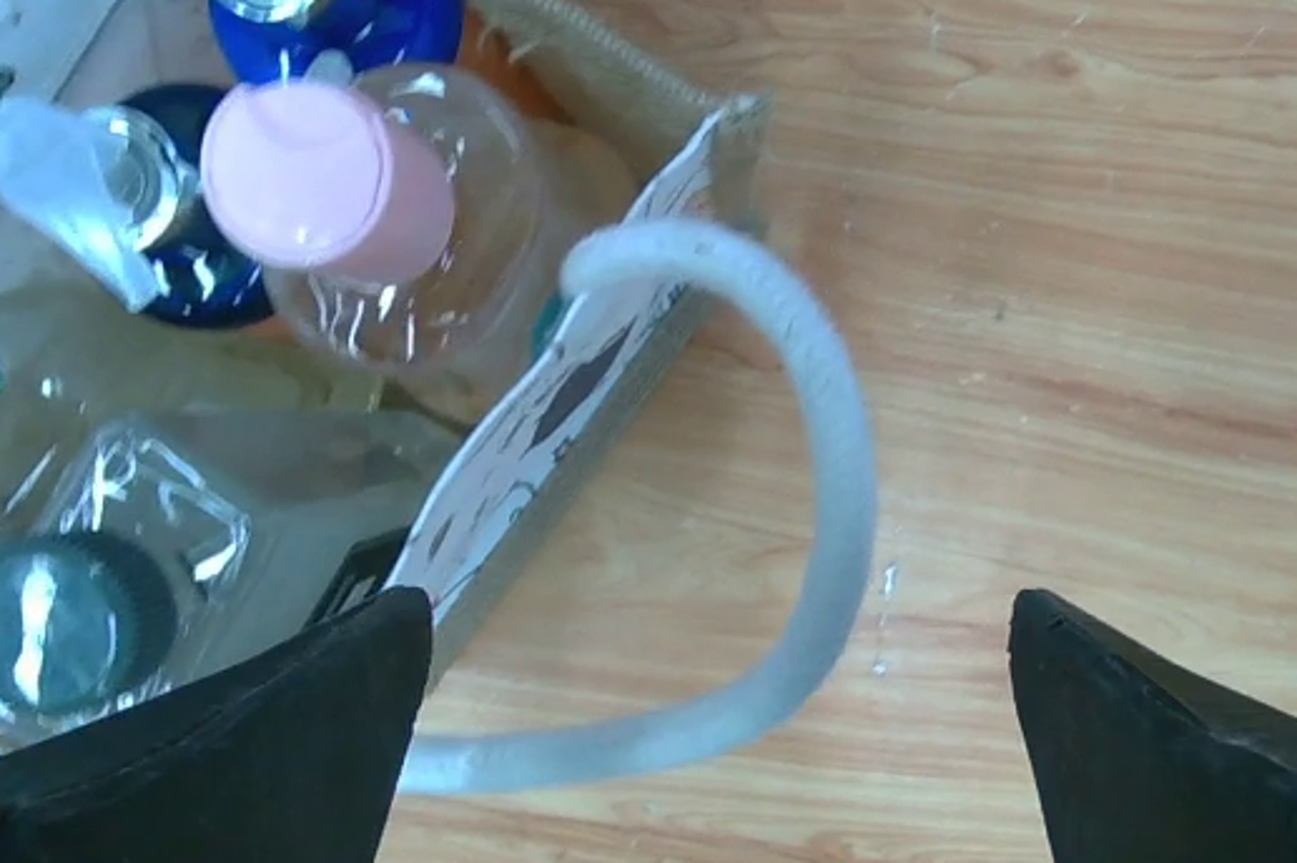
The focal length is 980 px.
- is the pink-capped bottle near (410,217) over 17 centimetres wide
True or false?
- False
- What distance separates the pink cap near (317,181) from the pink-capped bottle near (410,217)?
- 1.6 centimetres
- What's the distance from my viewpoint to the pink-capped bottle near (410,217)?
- 16.0 centimetres
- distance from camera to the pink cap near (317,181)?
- 14.9 centimetres
